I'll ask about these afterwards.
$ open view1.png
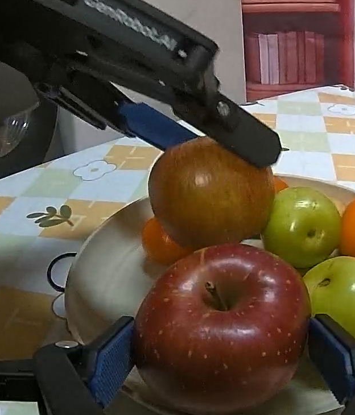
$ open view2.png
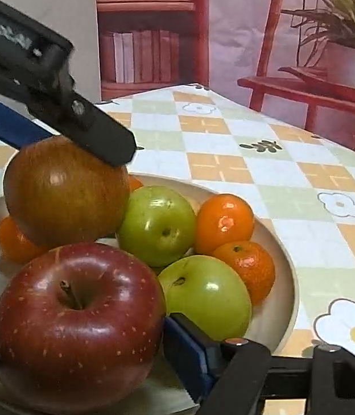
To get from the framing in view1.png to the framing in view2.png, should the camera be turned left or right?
Right.

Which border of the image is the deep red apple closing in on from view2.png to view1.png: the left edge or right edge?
Right edge.

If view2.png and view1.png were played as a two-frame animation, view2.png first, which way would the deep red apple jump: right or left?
Right.

